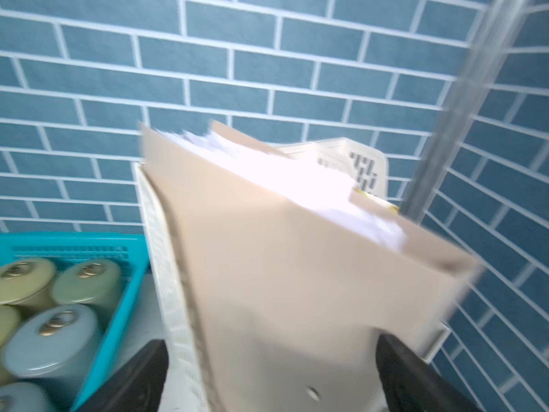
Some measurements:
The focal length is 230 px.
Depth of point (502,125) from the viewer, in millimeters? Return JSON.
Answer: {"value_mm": 349}
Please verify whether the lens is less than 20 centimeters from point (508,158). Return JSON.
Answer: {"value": false}
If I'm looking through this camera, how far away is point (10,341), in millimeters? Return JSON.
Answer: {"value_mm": 244}
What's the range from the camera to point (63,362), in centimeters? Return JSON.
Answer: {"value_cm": 24.2}
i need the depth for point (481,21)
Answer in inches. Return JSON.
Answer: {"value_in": 12.9}
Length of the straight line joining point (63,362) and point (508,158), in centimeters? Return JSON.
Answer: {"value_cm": 61.3}
